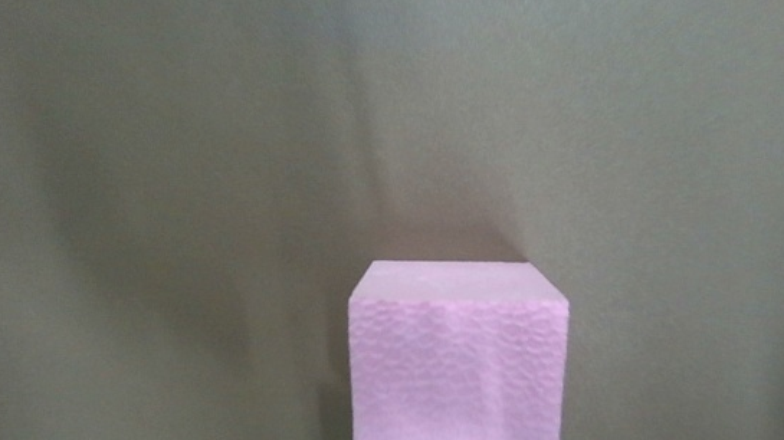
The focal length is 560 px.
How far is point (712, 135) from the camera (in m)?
0.200
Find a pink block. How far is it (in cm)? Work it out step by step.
Position in the image: (456, 341)
Endpoints: (353, 379), (563, 381)
Size in the image = √((563 - 353)² + (381 - 379)²) = 210 px
Actual size ≈ 5.6 cm
Depth = focal length · actual size / size in the image = 560 · 5.6 / 210 = 14.9 cm
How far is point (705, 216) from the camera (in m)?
0.206
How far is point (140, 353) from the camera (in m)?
0.216
